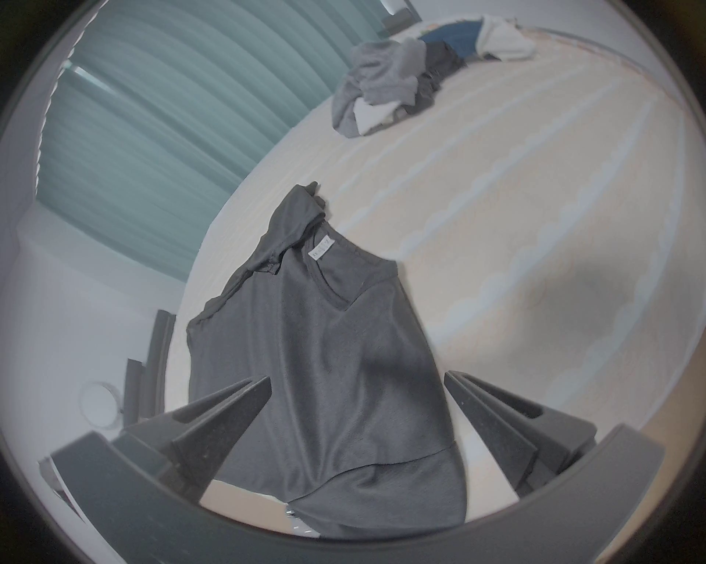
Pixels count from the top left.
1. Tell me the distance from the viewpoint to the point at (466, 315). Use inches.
Looks like 4.3 in.
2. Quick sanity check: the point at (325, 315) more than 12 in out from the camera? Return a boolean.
false
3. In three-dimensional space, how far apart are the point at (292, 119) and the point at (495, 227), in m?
About 1.568 m, straight-line.
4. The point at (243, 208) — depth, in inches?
Approximately 24.1 in.
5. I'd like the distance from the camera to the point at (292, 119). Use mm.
Its depth is about 1070 mm.
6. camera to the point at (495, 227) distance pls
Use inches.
Depth: 4.5 in.
